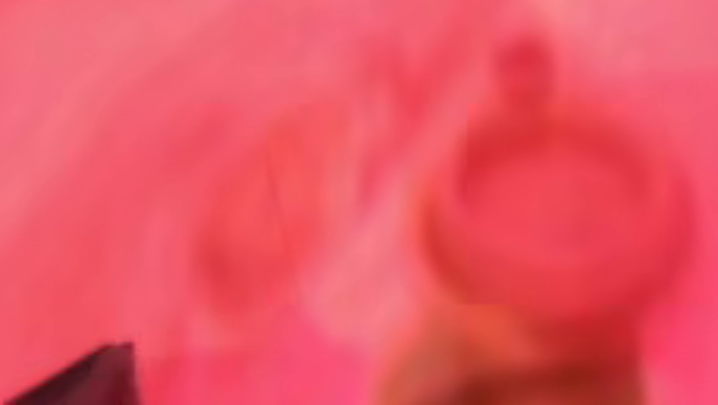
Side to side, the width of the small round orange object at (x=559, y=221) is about 1.0 inches.
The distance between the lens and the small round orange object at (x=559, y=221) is 5.6 inches.
